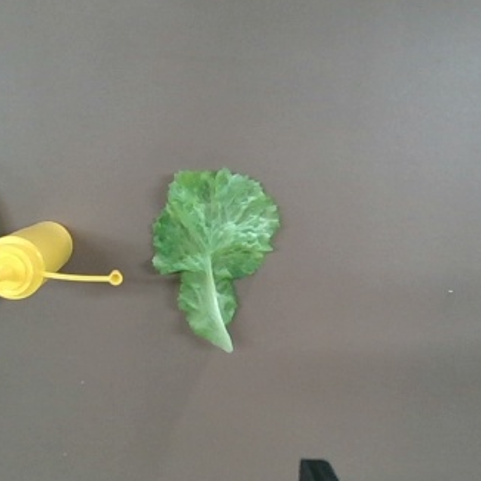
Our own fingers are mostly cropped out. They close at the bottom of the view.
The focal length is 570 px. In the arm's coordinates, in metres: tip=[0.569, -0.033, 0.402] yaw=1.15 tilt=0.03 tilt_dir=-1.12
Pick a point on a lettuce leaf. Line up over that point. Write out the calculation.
Lettuce leaf: pixel (216, 226)
Spot straight below the gripper: (168, 269)
Error right in the picture ≈ 0.045 m
Error up in the picture ≈ 0.041 m
Picture right, in the arm's axes = (cos(yaw), sin(yaw)) = (cos(1.15), sin(1.15)) = (0.408, 0.913)
Picture up, in the arm's axes = (-sin(yaw), cos(yaw)) = (-0.913, 0.408)
Move = error right × picture right + error up × picture up = 0.045 × (0.408, 0.913) + 0.041 × (-0.913, 0.408) = (-0.019, 0.058) m
New position = tip + move = (0.569, -0.033) + (-0.019, 0.058) = (0.550, 0.025) m
Distance to move = √((-0.019)² + 0.058²) = 0.061 m
Already lined up (within 0.02 m)? 0.061 ≥ 0.02, so no
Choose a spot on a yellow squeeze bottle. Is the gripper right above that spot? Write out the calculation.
Yellow squeeze bottle: pixel (25, 258)
Spot straight below the gripper: (168, 269)
Error right in the picture ≈ -0.099 m
Error up in the picture ≈ 0.029 m
Picture right, in the arm's axes = (cos(yaw), sin(yaw)) = (cos(1.15), sin(1.15)) = (0.408, 0.913)
Picture up, in the arm's axes = (-sin(yaw), cos(yaw)) = (-0.913, 0.408)
Move = error right × picture right + error up × picture up = -0.099 × (0.408, 0.913) + 0.029 × (-0.913, 0.408) = (-0.067, -0.079) m
New position = tip + move = (0.569, -0.033) + (-0.067, -0.079) = (0.502, -0.112) m
Distance to move = √((-0.067)² + (-0.079)²) = 0.104 m
Lined up (within 0.02 m)? 0.104 ≥ 0.02, so no
